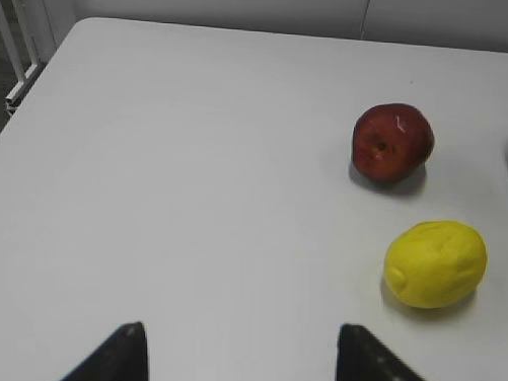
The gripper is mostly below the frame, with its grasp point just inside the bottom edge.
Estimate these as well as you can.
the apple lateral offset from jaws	Right by 129 mm
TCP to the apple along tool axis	311 mm
